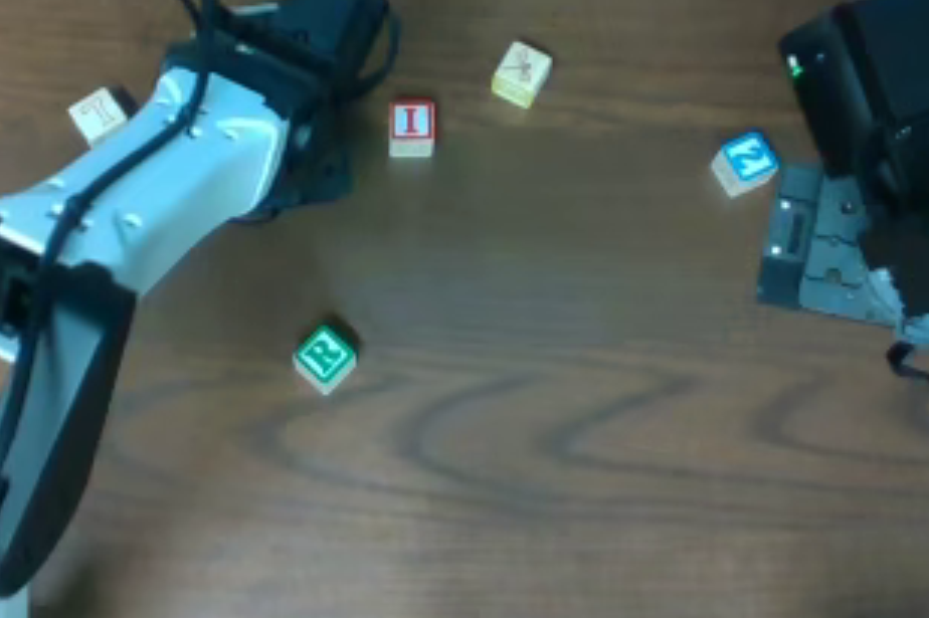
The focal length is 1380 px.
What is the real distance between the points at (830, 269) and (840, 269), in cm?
0.4
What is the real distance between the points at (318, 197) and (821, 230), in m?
0.333
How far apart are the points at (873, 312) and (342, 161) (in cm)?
35.2
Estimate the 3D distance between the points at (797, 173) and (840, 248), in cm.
4.5
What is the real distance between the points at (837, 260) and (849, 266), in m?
0.006
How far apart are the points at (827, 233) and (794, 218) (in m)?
0.026
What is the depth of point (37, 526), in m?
0.500
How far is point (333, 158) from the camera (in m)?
0.850
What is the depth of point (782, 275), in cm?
64.3
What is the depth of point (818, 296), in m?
0.612
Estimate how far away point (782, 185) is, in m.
0.639
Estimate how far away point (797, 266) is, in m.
0.641
